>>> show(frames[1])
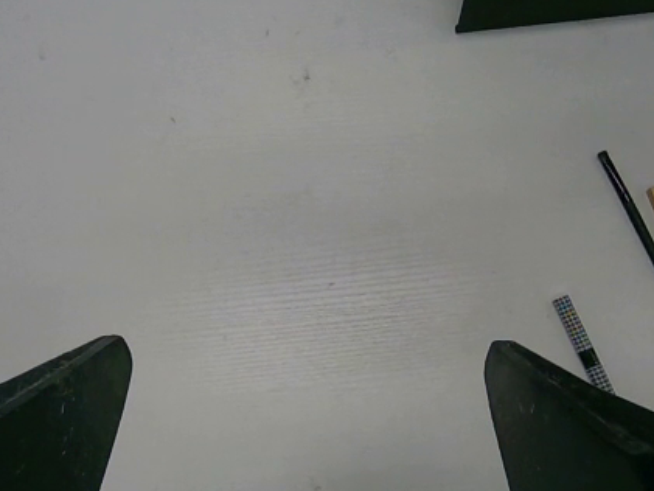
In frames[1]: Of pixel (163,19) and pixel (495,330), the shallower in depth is pixel (495,330).
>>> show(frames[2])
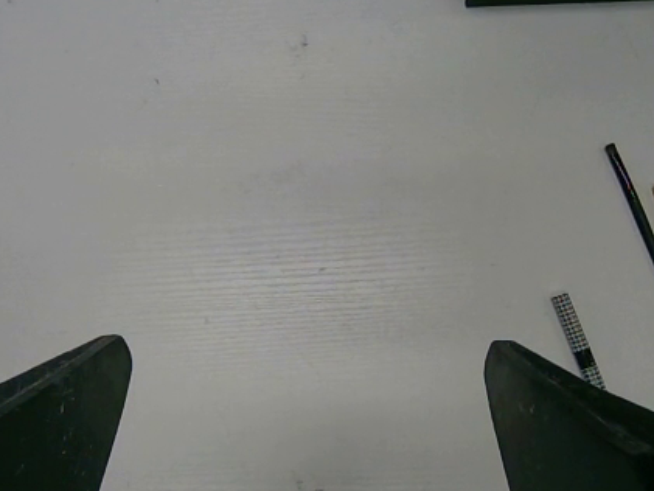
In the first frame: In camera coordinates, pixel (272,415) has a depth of 14.5 inches.
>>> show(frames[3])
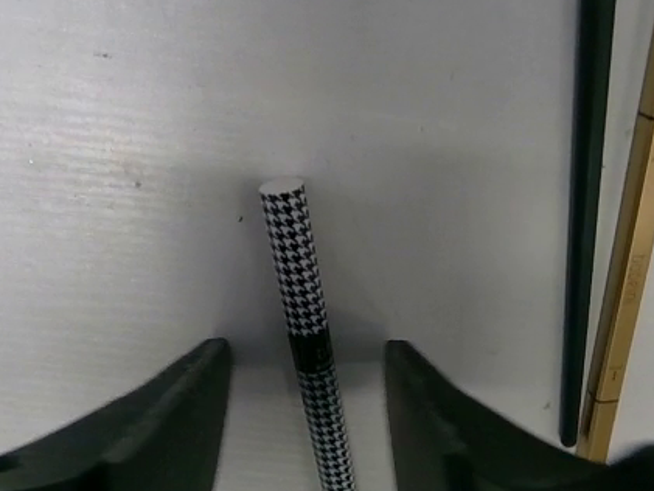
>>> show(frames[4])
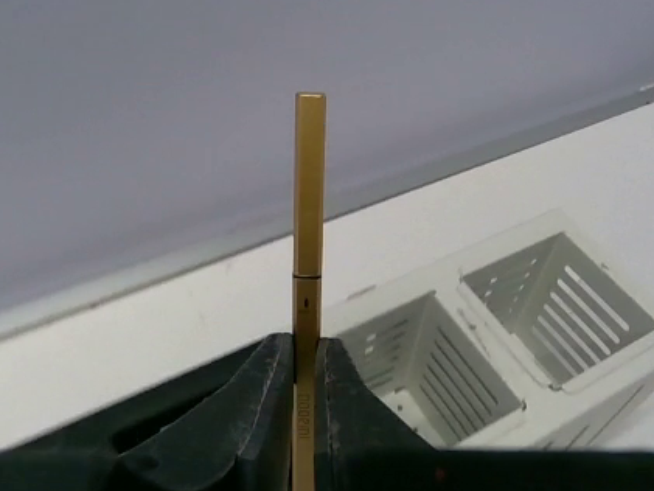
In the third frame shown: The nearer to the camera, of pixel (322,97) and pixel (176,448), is pixel (176,448).
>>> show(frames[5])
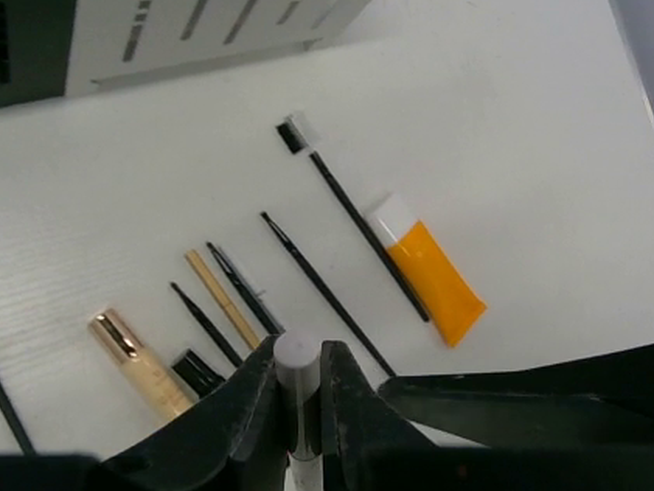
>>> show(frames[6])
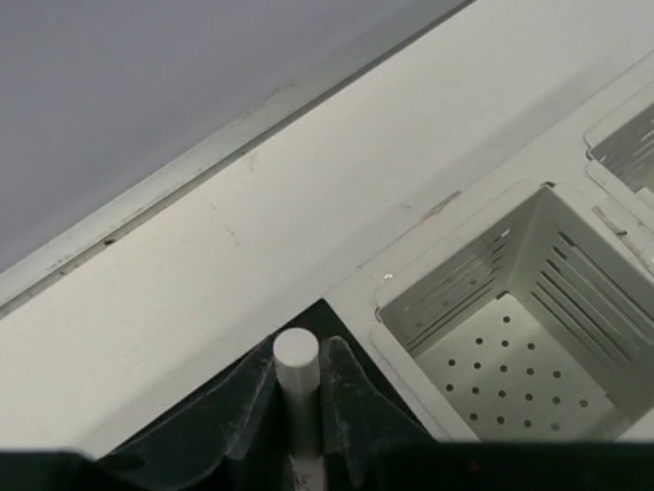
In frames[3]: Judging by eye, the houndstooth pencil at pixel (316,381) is 5.7 inches from the camera.
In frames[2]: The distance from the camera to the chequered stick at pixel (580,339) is 13.9 inches.
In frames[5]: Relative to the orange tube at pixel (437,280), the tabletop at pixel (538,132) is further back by 3.7 inches.
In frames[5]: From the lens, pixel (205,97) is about 15.7 inches away.
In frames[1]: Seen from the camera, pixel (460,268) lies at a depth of 15.0 inches.
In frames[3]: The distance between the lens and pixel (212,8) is 4.6 inches.
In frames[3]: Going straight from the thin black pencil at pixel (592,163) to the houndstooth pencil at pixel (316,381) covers 3.1 inches.
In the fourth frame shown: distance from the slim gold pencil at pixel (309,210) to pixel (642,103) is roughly 25.4 inches
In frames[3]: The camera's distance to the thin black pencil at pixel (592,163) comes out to 5.1 inches.
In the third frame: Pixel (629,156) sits 5.2 inches from the camera.
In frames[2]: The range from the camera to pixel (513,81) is 15.2 inches.
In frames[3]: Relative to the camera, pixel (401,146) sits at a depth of 5.1 inches.
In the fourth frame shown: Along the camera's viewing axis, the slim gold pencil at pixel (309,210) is 5.2 inches out.
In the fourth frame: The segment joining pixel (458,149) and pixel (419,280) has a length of 12.2 inches.
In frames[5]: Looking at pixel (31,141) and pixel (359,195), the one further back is pixel (359,195).
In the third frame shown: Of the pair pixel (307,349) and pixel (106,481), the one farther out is pixel (307,349).
